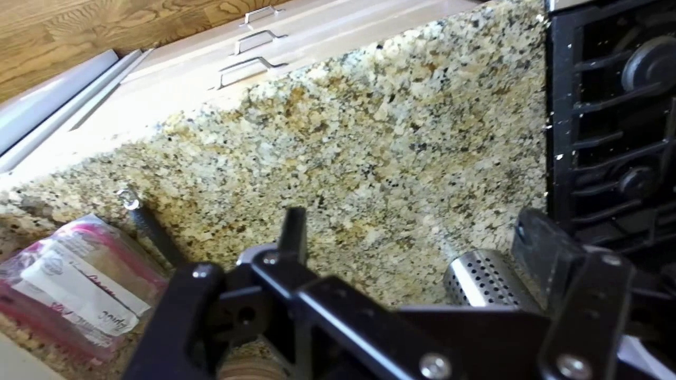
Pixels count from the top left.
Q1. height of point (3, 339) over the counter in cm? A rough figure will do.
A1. 11

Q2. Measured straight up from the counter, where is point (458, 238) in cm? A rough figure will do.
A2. 0

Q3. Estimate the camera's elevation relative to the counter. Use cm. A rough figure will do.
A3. 47

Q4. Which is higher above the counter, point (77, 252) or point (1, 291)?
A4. point (1, 291)

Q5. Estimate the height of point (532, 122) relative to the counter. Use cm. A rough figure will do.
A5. 0

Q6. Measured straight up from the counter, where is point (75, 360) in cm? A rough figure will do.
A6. 10

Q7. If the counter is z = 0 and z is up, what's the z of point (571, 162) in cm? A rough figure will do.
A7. 2

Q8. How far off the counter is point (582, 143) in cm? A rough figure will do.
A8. 2

